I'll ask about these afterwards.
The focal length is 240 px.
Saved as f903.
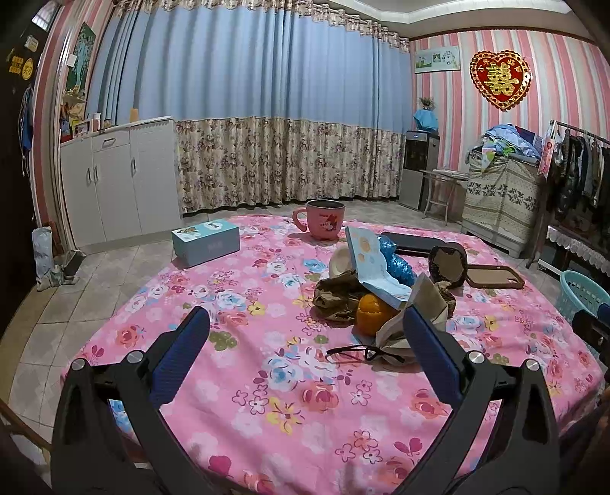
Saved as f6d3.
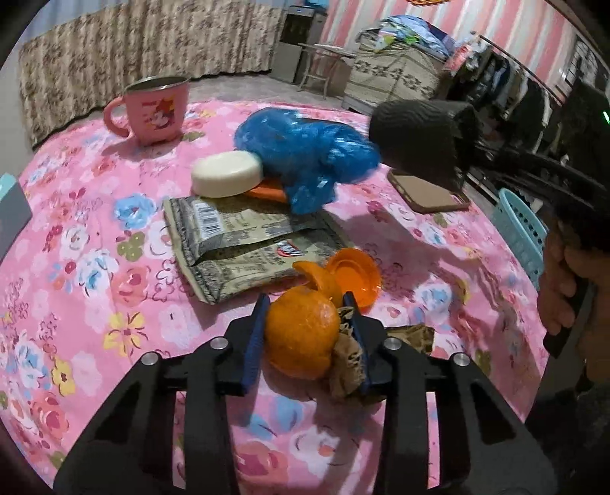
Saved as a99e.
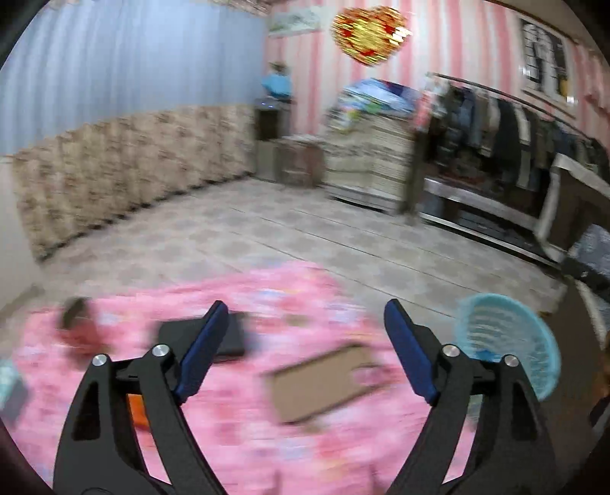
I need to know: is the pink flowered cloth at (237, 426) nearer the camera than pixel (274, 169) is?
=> Yes
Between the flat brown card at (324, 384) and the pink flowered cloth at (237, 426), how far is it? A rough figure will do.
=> I get 114 mm.
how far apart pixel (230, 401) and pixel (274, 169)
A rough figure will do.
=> The distance is about 2679 mm.
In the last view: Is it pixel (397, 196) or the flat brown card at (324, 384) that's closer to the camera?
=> The flat brown card at (324, 384), it seems.
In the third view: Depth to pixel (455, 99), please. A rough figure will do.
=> It's about 1281 mm away.
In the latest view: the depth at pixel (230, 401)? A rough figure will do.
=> I'd say 214 mm.
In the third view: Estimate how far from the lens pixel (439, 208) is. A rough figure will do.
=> Roughly 1795 mm.
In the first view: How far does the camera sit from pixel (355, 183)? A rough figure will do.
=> Approximately 2843 mm.
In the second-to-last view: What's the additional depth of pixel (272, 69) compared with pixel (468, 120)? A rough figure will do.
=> Estimated 2129 mm.
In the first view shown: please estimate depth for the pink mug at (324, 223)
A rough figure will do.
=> It's roughly 457 mm from the lens.
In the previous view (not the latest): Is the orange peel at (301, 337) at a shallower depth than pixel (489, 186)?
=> Yes
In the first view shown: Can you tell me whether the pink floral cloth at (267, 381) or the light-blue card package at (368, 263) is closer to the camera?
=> Looks like the pink floral cloth.
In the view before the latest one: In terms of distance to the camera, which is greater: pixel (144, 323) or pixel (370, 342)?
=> The farther one is pixel (144, 323).
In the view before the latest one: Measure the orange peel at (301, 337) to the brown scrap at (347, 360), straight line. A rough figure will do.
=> They're about 20 mm apart.
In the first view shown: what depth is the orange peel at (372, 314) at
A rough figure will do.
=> It's 226 mm away.
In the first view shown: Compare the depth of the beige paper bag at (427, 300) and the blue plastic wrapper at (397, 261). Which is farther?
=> That's the blue plastic wrapper.
